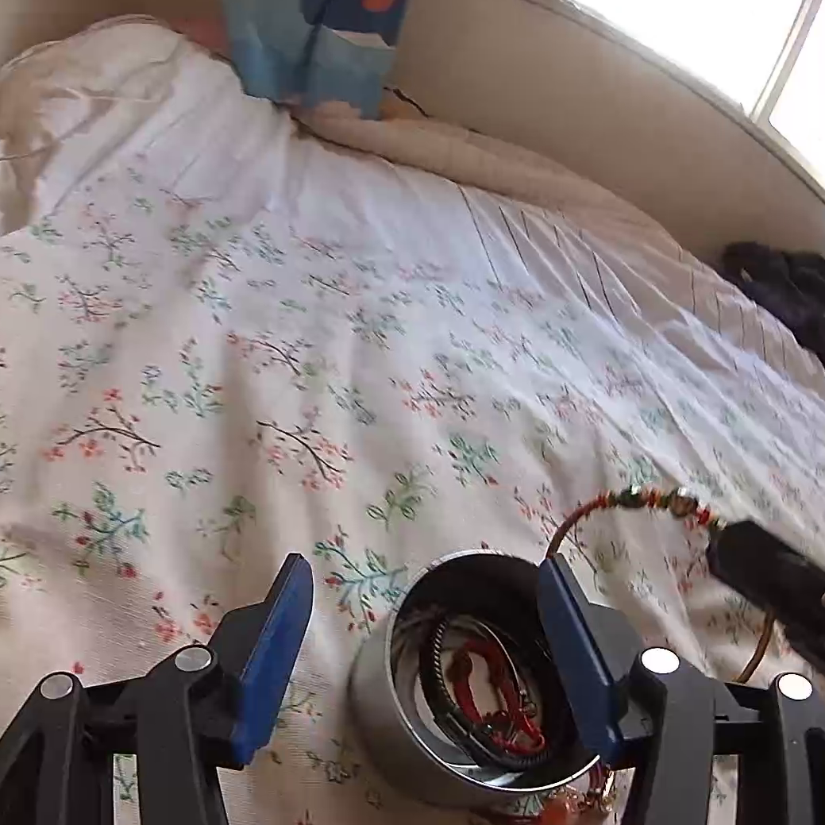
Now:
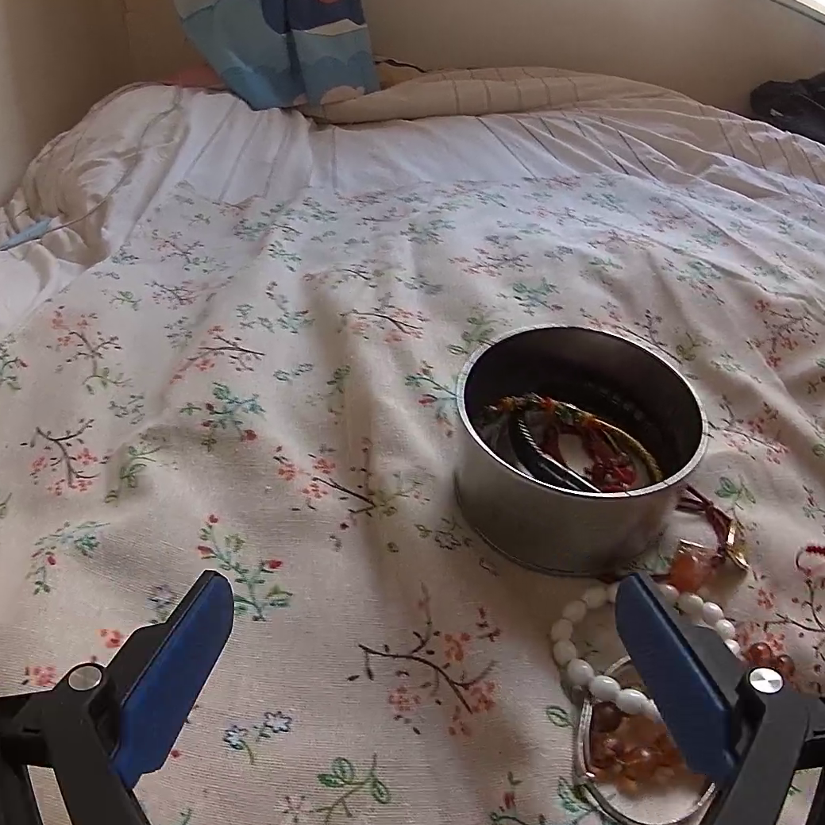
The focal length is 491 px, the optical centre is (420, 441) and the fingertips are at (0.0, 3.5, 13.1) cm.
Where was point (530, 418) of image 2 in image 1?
[446, 640]
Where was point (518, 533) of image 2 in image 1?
[409, 775]
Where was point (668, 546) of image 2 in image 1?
[548, 790]
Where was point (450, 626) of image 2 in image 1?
out of view
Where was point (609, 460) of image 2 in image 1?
[514, 708]
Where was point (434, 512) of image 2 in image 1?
[325, 733]
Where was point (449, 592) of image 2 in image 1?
out of view
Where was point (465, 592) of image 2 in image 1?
out of view
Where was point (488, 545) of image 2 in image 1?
[377, 772]
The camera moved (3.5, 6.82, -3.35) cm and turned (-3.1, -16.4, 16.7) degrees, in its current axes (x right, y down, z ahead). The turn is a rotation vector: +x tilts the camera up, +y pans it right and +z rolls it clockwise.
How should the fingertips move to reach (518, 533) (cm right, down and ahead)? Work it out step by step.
Match in image 1: (409, 775)
Lens distortion: too large to triangulate
Depth by eye ≈ 17.2 cm
Right of the camera = (x - centre x) · depth / focal length = (518 - 420) · 17.2 / 491 = 3.4 cm
Down from the camera = (y - centre y) · depth / focal length = (533 - 441) · 17.2 / 491 = 3.2 cm
From the fingertips = (right, down, depth) - fingertips = (3.4, 3.2, 17.2) - (0.0, 3.5, 13.1) = (3.4, -0.3, 4.1) cm
Would the fingertips close on that exact spot? no
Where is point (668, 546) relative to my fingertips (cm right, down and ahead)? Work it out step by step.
Match in image 1: (548, 790)
Lens distortion: too large to triangulate
Depth by eye ≈ 18.3 cm
Right of the camera ≈ 10.4 cm
Down from the camera ≈ 4.4 cm
From the fingertips = (right, down, depth) - fingertips = (10.4, 4.4, 18.3) - (0.0, 3.5, 13.1) = (10.4, 0.9, 5.2) cm
Would the fingertips close on that exact spot? no
